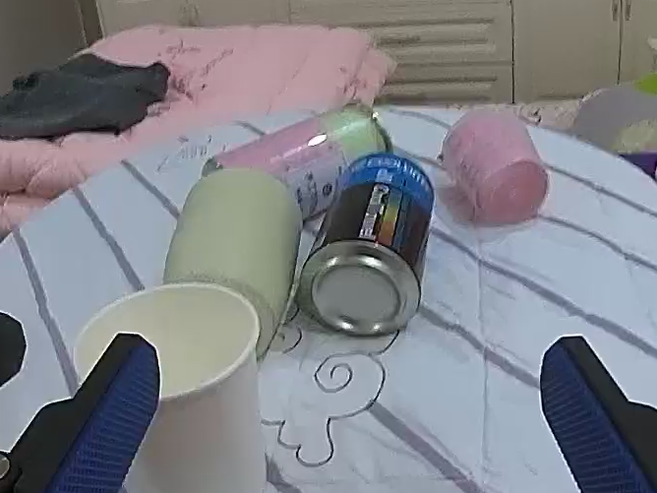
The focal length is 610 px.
Relative position in the image: is the white cup seen at <197, 469> right or left of the pink cup seen at <492, 158>?
=> Left
Hey, can you tell me if the pink cup seen at <492, 158> is wider than 8 cm?
=> No
To reach the white cup seen at <197, 469>, which is stationary, would the pink cup seen at <492, 158> move closer to the camera or farther from the camera?
=> Closer
Vertical direction only, in the image: which way is the pink cup seen at <492, 158> from the white cup seen at <197, 469>, up or down?
=> Up
